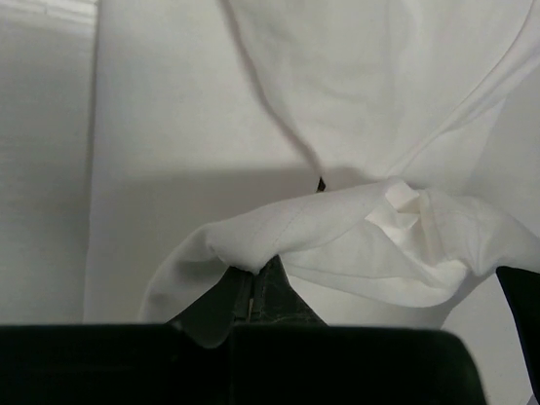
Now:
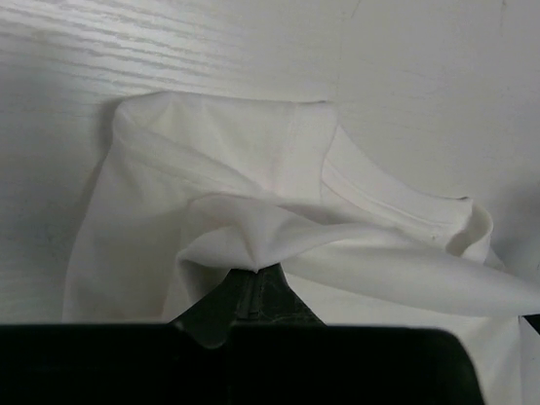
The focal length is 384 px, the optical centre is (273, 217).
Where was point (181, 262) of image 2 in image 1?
moved
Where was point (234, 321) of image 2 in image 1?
on the gripper
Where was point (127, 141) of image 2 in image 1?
out of view
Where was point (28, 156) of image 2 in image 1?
out of view
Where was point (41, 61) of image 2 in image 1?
out of view
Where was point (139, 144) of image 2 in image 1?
out of view
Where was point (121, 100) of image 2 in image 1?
out of view
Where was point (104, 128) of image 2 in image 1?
out of view
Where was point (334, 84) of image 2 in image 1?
out of view
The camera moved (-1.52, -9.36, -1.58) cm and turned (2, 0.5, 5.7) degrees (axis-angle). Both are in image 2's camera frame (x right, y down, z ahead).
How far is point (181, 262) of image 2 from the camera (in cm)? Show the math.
In image 1: it moved, so can't triangulate
Estimated depth: about 14.5 cm
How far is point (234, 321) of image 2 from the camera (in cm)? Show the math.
In image 1: it moves with the camera, so can't triangulate
Estimated depth: about 8.1 cm
